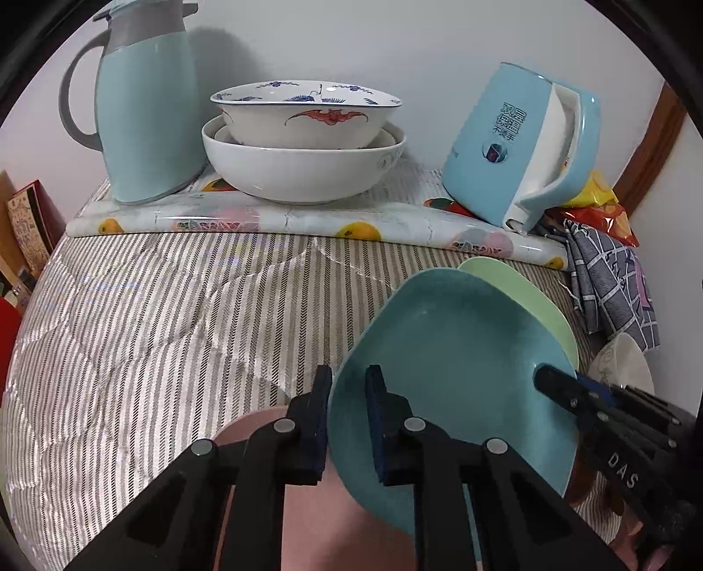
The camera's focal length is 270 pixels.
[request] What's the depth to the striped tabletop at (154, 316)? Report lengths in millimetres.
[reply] 162mm
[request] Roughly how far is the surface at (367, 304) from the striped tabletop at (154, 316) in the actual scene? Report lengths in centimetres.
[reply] 16.1cm
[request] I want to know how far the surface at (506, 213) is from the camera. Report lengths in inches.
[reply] 9.9in
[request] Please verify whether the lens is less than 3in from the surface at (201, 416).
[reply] No
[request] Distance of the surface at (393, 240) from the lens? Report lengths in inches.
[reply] 9.0in
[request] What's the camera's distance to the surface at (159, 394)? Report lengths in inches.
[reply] 5.4in
